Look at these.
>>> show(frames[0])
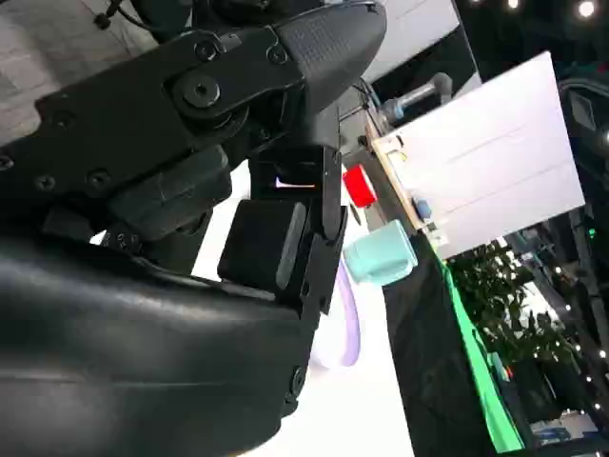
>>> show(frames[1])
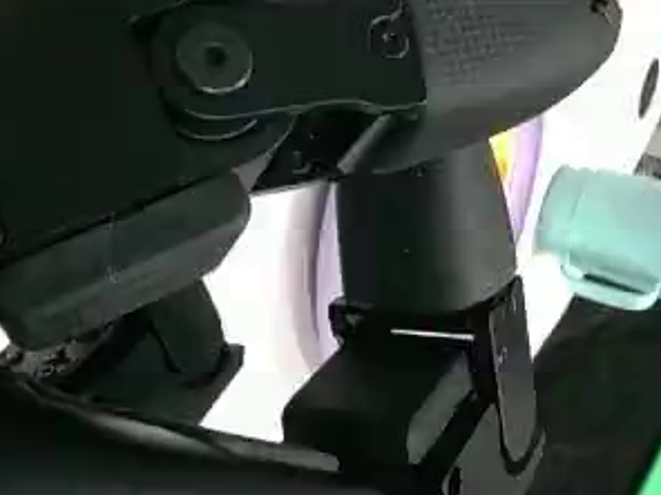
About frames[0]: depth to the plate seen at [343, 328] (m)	0.39
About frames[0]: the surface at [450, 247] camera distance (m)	2.58
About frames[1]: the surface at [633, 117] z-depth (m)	0.75
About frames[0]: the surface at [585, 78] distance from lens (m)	3.16
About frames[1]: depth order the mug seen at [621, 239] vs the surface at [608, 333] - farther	surface at [608, 333]
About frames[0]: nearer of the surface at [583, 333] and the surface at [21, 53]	surface at [21, 53]
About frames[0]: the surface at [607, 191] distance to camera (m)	3.86
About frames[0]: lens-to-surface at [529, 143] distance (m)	2.14
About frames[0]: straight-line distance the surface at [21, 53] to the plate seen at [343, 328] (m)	1.41
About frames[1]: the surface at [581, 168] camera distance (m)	0.60
